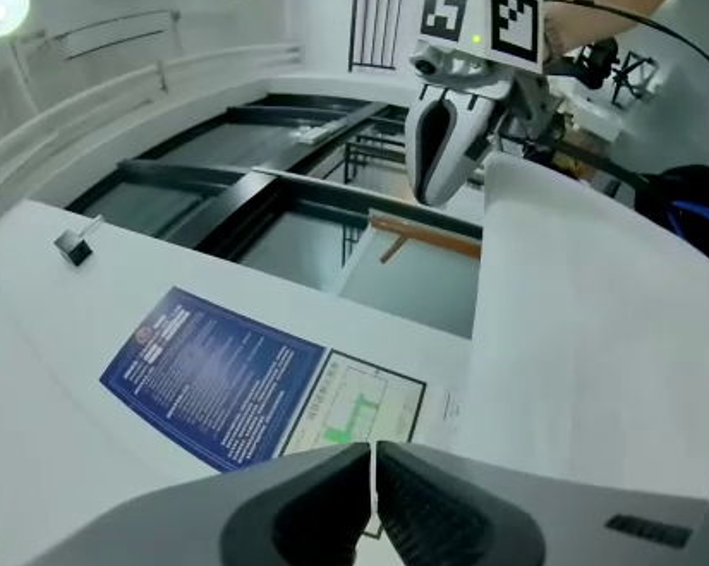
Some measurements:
Question: Between the small green-and-white chart at (x=364, y=405) and point (x=428, y=285), which is nearer the lens?
Answer: The small green-and-white chart at (x=364, y=405)

Question: quick check: point (x=306, y=132) or the blue poster at (x=222, y=378) closer to cam?
Answer: The blue poster at (x=222, y=378)

Question: distance from camera to point (x=229, y=201) (centimetres)?
Answer: ~137.5cm

